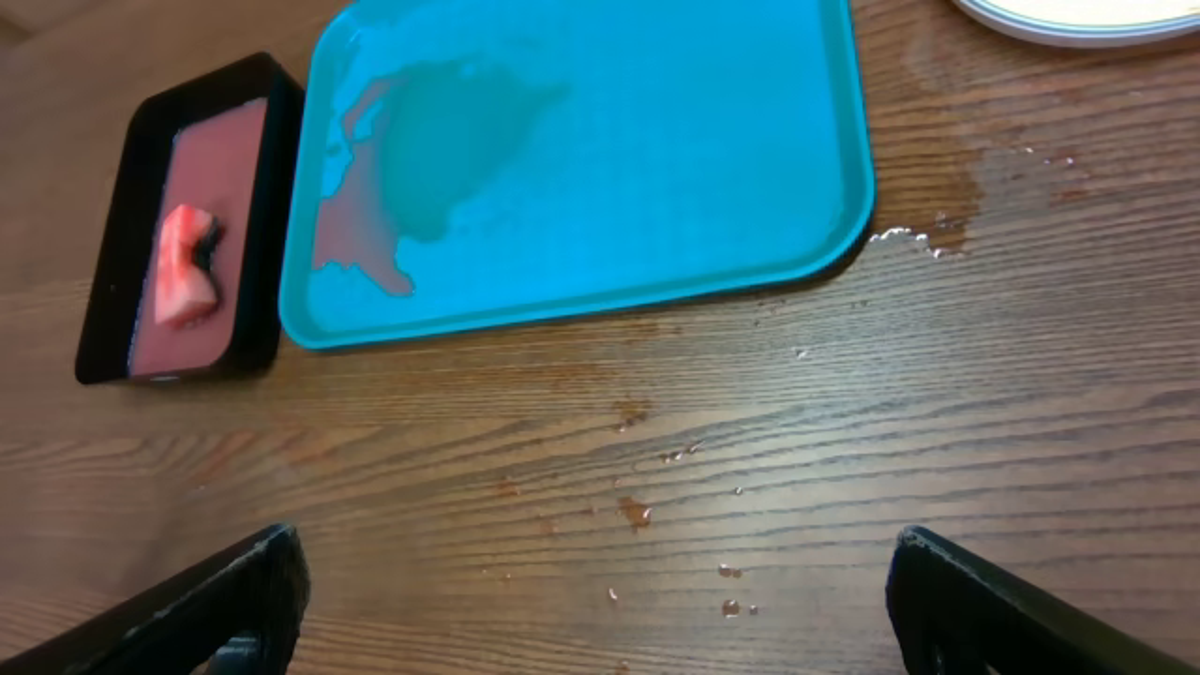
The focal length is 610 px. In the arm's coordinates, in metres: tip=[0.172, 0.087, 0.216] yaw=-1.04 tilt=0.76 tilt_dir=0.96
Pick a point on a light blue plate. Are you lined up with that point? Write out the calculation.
Light blue plate: at (582, 156)
Going straight down, the gripper lands at: (766, 514)
Error right in the picture ≈ -0.103 m
Error up in the picture ≈ 0.220 m
Picture right, in the arm's axes = (cos(yaw), sin(yaw)) = (cos(-1.04), sin(-1.04)) = (0.506, -0.862)
Picture up, in the arm's axes = (-sin(yaw), cos(yaw)) = (0.862, 0.506)
Move = error right × picture right + error up × picture up = -0.103 × (0.506, -0.862) + 0.220 × (0.862, 0.506) = (0.138, 0.200) m
Goal = tip + move = (0.172, 0.087) + (0.138, 0.200) = (0.310, 0.287) m
Length of the move = √(0.138² + 0.200²) = 0.243 m
Lined up (within 0.02 m)? 0.243 ≥ 0.02, so no
